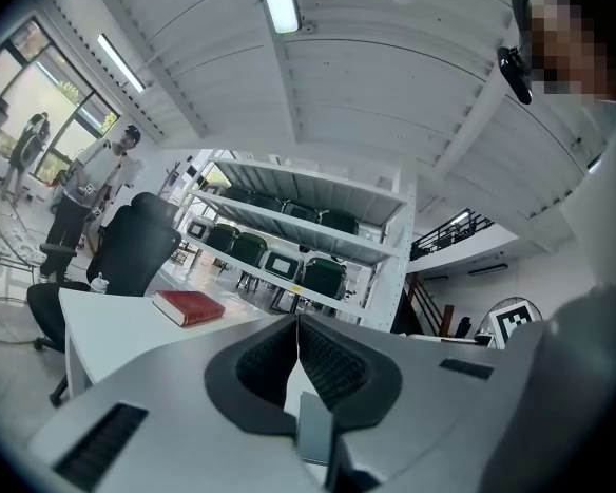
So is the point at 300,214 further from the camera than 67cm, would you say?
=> Yep.
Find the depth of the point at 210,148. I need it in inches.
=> 104.0in.
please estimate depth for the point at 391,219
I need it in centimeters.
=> 150.4cm.
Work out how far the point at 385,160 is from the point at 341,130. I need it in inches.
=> 29.4in.
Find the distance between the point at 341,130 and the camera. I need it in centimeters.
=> 189.9cm.
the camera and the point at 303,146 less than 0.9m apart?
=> Nope.
